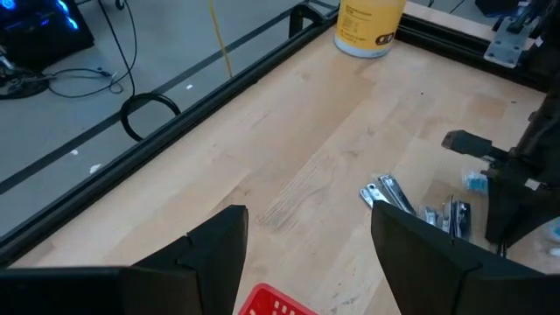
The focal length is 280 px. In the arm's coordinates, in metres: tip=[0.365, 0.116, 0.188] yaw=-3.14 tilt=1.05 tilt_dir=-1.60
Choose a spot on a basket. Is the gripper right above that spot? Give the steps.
Basket: pixel (267, 302)
Where the gripper would land: (286, 303)
Error right in the picture ≈ -0.014 m
Error up in the picture ≈ 0.002 m
Picture right, in the arm's axes = (cos(yaw), sin(yaw)) = (cos(-3.14), sin(-3.14)) = (-1.000, -0.002)
Picture up, in the arm's axes = (-sin(yaw), cos(yaw)) = (0.002, -1.000)
Move = error right * picture right + error up * picture up = -0.014 * (-1.000, -0.002) + 0.002 * (0.002, -1.000) = (0.014, -0.002) m
Target = tip + move = (0.365, 0.116) + (0.014, -0.002) = (0.379, 0.114) m
Length of the move = sqrt(0.014^2 + (-0.002)^2) = 0.014 m
Lined up (within 0.02 m)? 0.014 < 0.02, so yes
